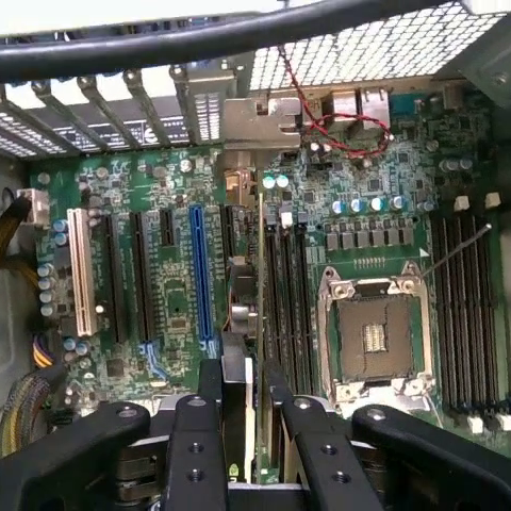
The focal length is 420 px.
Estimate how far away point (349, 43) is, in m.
0.197
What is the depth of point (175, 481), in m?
0.075
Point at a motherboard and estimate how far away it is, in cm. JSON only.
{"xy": [178, 299], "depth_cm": 29.4}
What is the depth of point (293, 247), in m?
0.288
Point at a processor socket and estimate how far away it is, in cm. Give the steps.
Pixel: (376, 335)
Endpoints: (320, 336), (429, 329)
Size in pixels = √((429 - 320)² + (336 - 329)²) = 109 px
True size ≈ 7.6 cm
Depth = focal length · true size / size in pixels = 420 · 7.6 / 109 = 29.3 cm
